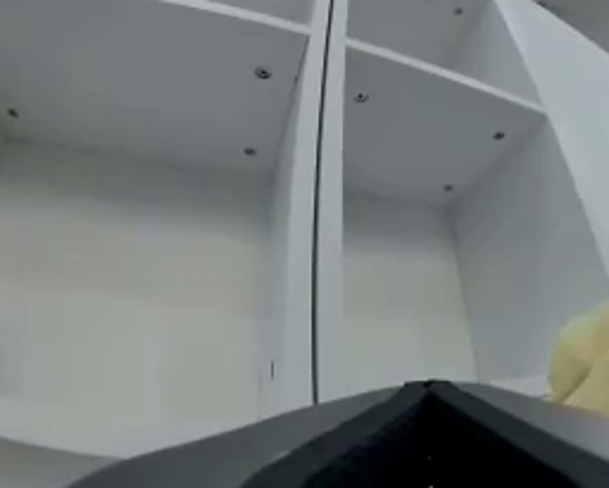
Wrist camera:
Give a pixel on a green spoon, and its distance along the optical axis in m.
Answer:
I can't see the green spoon here.
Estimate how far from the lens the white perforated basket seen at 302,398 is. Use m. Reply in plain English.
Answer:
I can't spot any white perforated basket.
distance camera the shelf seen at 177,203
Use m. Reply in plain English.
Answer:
Depth: 0.471 meters.
